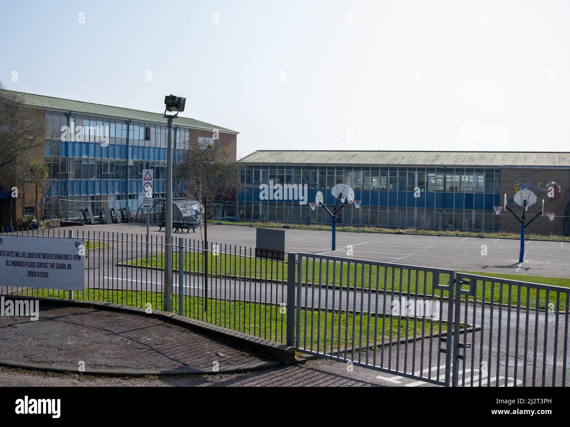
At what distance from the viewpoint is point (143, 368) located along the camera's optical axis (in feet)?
27.6

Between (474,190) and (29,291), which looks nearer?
(29,291)

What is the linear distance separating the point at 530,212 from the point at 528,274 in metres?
28.0

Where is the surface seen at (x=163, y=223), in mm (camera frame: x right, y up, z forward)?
(-8434, -731, 41322)

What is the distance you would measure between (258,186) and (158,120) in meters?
11.7

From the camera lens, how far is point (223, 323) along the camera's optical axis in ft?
37.3

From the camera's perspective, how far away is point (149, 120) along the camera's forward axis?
5497 cm

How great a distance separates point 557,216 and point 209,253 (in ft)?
114

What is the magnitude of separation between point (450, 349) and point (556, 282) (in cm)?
1428

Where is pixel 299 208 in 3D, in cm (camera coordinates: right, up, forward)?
(143, 46, 5760)

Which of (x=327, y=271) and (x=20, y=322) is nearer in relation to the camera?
(x=327, y=271)

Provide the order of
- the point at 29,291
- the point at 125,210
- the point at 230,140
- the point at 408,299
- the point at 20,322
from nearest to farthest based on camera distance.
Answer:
the point at 408,299, the point at 20,322, the point at 29,291, the point at 125,210, the point at 230,140

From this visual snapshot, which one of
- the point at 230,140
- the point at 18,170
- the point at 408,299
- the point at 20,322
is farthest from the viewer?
the point at 230,140

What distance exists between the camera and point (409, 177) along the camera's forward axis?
54.3 m

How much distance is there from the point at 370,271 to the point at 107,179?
45.9 meters

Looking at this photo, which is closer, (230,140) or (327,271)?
(327,271)

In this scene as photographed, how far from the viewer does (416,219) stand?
53688mm

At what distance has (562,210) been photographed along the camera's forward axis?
161ft

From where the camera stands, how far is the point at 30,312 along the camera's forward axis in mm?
11823

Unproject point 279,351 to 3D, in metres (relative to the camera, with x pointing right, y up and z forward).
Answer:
(-0.09, -2.02, 8.71)

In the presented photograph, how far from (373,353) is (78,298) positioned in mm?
7180

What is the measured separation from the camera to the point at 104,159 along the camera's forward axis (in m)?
50.2
